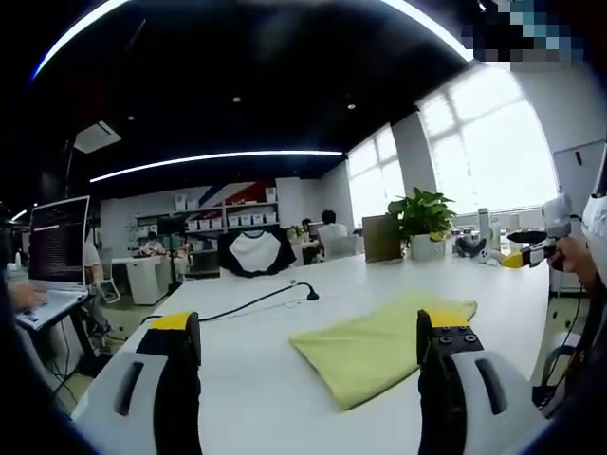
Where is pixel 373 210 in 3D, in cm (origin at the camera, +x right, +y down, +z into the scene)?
(126.9, -28.7, 388.2)

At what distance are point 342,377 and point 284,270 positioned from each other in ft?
3.080

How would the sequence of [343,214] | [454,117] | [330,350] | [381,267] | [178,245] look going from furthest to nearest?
[343,214]
[178,245]
[454,117]
[381,267]
[330,350]

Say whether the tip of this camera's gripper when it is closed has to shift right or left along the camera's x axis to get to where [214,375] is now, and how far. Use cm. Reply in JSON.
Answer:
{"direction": "left", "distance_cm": 15.1}

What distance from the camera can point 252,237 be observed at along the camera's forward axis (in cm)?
123.7

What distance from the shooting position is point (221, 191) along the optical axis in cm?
510.0

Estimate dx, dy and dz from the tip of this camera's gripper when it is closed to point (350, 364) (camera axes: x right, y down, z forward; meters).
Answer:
(0.065, 0.166, 0.126)

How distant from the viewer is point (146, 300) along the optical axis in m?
2.244

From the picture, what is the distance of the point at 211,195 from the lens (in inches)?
197.09

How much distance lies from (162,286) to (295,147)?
3.853 m

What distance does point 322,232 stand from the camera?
9.556 feet

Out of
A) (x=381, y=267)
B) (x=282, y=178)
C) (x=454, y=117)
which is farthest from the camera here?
(x=282, y=178)

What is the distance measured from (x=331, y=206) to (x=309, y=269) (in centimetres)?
463.0

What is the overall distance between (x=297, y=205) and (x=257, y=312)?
5091mm

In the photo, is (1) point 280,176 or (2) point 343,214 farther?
(1) point 280,176

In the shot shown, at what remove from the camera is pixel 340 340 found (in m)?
0.322

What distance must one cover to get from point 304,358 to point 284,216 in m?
5.124

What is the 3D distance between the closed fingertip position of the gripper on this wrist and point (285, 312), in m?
0.435

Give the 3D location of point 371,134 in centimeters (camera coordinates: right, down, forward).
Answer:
(120.4, -179.6, 351.6)

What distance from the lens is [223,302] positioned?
601mm

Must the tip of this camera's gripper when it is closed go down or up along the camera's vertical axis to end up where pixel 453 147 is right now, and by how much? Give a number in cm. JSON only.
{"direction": "up", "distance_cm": 106.9}

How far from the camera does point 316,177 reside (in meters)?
5.901

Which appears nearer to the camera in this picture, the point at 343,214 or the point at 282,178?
the point at 343,214

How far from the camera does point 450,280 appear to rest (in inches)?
20.21

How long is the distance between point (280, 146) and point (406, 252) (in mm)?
3473

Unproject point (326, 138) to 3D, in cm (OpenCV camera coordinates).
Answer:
(33.3, -174.6, 376.5)

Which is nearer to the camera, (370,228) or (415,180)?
(370,228)
